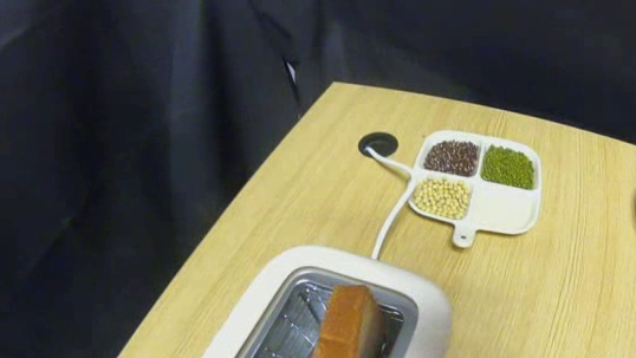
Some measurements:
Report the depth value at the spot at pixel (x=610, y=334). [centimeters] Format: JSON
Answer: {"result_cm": 27.9}
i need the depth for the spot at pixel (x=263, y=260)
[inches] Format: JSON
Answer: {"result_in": 17.4}
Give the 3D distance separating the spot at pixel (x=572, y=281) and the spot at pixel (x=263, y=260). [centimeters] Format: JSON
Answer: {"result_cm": 35.5}
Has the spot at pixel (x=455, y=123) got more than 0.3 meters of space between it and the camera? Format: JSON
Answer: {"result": true}
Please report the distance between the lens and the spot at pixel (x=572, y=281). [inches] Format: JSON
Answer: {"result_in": 13.3}
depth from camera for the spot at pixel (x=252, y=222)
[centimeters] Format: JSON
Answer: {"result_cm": 49.2}
